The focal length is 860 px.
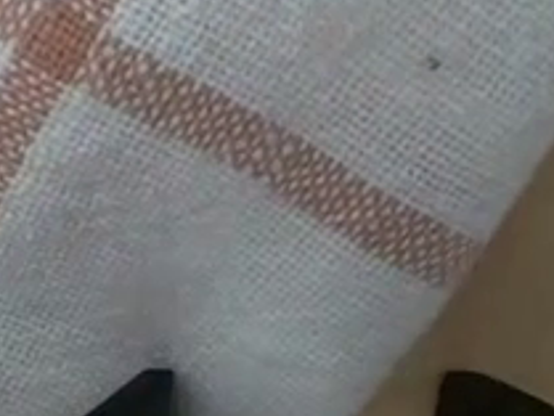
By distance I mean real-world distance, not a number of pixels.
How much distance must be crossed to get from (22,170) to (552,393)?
0.231 feet

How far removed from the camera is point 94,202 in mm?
105

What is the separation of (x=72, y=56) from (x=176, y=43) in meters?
0.01

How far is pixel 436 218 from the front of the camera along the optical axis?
4.04 inches

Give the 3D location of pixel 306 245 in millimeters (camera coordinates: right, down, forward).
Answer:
(3, 5, 105)

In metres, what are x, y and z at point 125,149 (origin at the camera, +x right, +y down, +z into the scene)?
(-0.018, -0.007, 0.104)

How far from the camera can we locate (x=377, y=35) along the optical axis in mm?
100

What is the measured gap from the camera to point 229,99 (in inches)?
4.03

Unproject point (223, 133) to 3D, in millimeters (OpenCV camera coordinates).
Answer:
(-7, -9, 103)

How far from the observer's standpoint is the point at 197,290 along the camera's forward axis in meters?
0.11

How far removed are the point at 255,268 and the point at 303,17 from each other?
0.03 metres

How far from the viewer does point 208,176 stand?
10.4 cm

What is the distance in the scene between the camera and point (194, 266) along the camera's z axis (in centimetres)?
10.7

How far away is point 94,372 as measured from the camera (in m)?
0.11

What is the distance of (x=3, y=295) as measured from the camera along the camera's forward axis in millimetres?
108

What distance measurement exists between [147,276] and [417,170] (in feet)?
0.12

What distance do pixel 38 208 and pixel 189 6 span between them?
0.03 m
